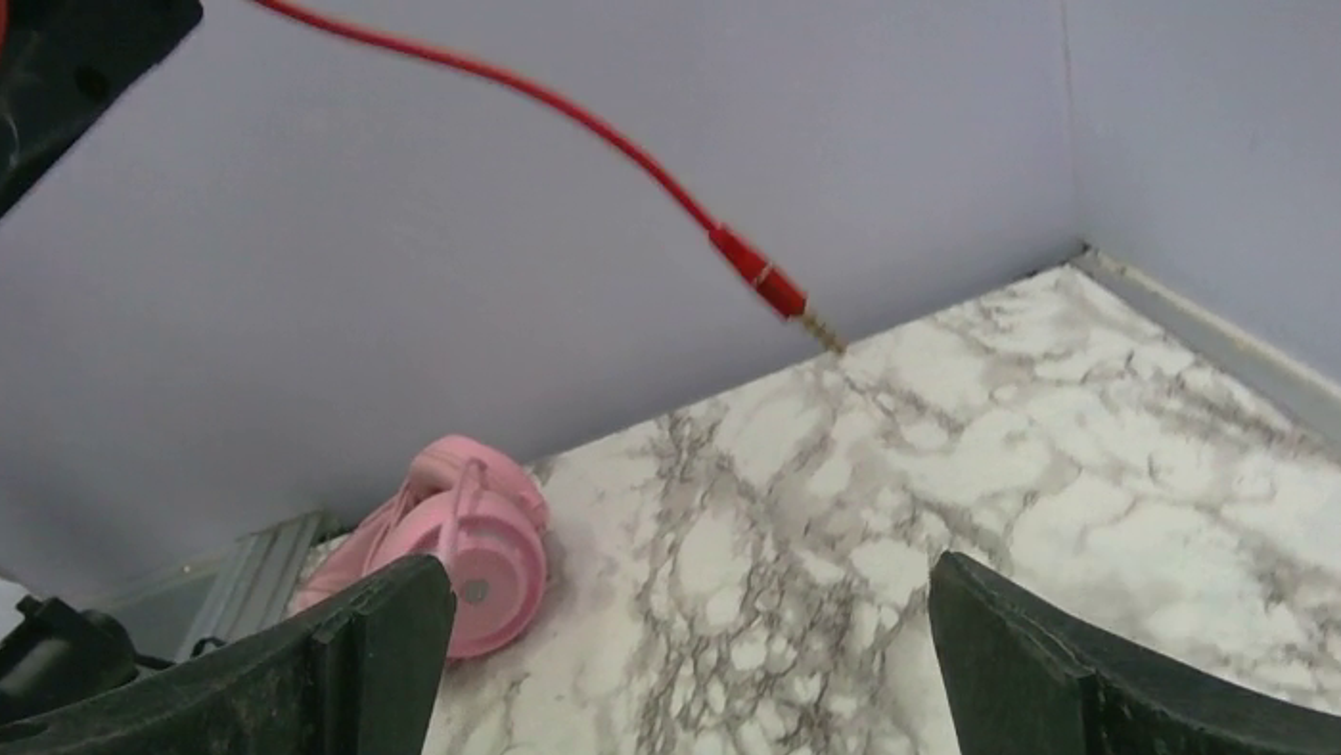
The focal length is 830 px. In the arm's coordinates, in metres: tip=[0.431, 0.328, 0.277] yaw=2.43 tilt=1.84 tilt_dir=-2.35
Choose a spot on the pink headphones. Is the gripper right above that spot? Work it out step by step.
Pink headphones: at (464, 512)
Going straight down, the gripper lands: below the picture
Gap right in the picture ≈ -0.200 m
Gap up in the picture ≈ 0.288 m
Picture right, in the arm's axes = (cos(yaw), sin(yaw)) = (cos(2.43), sin(2.43)) = (-0.757, 0.653)
Picture up, in the arm's axes = (-sin(yaw), cos(yaw)) = (-0.653, -0.757)
Move = gap right · picture right + gap up · picture up = -0.200 · (-0.757, 0.653) + 0.288 · (-0.653, -0.757) = (-0.037, -0.349) m
New position = tip + move = (0.431, 0.328) + (-0.037, -0.349) = (0.394, -0.021) m
Length of the move = √((-0.037)² + (-0.349)²) = 0.351 m
Lined up (within 0.02 m)? 0.351 ≥ 0.02, so no
